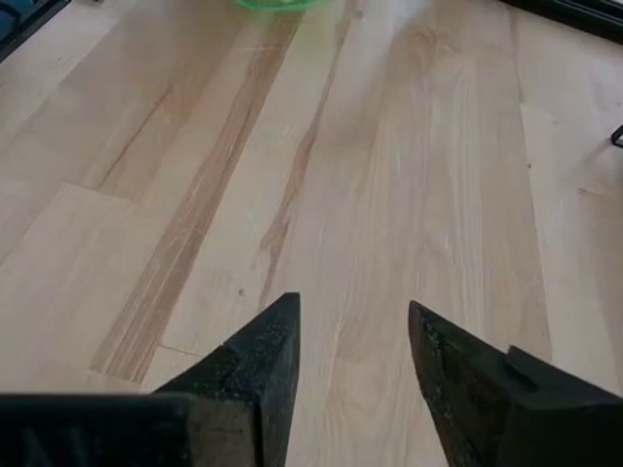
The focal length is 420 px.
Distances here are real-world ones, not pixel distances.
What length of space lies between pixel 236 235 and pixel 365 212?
3.65 inches

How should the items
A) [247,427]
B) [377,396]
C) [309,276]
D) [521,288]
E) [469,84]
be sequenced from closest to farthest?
[247,427] → [377,396] → [309,276] → [521,288] → [469,84]

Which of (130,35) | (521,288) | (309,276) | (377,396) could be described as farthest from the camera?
(130,35)

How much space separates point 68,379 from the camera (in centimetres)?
19.8

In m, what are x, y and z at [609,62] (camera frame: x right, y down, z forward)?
(0.367, -0.210, 0.519)

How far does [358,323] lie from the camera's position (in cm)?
24.9

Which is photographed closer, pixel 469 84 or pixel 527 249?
pixel 527 249

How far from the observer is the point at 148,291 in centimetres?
23.1

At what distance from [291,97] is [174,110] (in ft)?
0.311

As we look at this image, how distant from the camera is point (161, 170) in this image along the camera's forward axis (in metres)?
0.277

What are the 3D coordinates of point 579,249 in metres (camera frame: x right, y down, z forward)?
(0.208, 0.013, 0.327)

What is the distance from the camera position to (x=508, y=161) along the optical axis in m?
0.366

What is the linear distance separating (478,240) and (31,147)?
309 millimetres

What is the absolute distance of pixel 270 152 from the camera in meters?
0.308

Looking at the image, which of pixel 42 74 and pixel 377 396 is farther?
pixel 42 74

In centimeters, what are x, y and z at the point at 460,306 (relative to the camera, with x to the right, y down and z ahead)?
(9.6, 4.7, 27.2)

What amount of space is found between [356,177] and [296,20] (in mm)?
201

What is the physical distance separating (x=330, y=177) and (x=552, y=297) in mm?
178

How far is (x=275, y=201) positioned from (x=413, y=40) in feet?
0.894

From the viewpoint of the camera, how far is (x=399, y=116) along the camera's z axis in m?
0.366

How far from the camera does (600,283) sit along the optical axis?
312mm

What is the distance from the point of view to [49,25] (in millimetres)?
330

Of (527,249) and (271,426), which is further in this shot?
(527,249)
